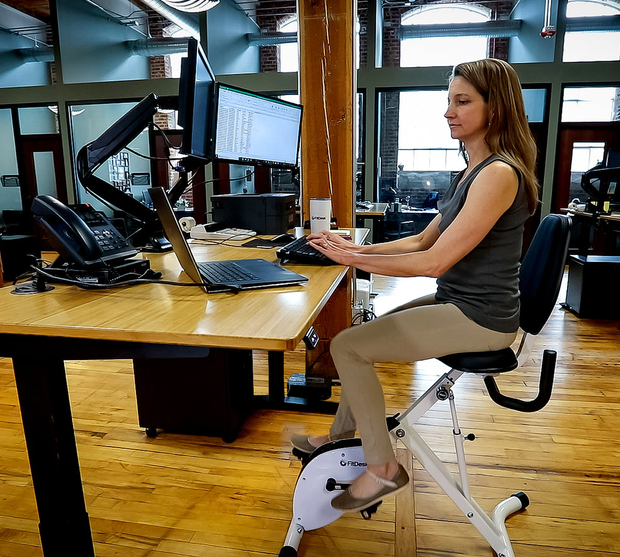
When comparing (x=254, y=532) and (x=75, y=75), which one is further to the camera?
(x=75, y=75)

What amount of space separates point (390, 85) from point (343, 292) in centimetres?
479

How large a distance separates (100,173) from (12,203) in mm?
1573

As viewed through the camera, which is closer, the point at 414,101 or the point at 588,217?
the point at 588,217

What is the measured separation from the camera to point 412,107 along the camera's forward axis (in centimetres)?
823

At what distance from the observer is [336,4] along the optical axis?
2406 millimetres

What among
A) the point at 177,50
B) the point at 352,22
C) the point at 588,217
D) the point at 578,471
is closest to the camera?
the point at 578,471

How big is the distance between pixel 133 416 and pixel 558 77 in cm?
638

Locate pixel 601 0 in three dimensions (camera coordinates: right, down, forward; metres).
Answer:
(3.90, -3.71, 6.55)

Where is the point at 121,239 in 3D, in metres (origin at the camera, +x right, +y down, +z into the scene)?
(-0.53, -0.11, 1.36)

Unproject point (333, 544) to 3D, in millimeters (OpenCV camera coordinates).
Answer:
(72, 819, 1509)

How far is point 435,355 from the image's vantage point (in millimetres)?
1233

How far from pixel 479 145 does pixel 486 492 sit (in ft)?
3.95

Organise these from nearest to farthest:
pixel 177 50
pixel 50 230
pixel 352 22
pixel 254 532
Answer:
pixel 50 230 < pixel 254 532 < pixel 352 22 < pixel 177 50

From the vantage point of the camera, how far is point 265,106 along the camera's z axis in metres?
2.11

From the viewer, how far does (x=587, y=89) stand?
22.3 ft

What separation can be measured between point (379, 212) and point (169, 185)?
17.4 feet

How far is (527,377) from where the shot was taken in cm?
276

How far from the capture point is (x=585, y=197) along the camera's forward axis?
24.3ft

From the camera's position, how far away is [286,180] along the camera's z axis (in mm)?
7973

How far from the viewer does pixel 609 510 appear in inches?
65.1

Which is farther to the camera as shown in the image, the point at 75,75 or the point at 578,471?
the point at 75,75

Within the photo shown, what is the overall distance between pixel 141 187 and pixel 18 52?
9.53 feet
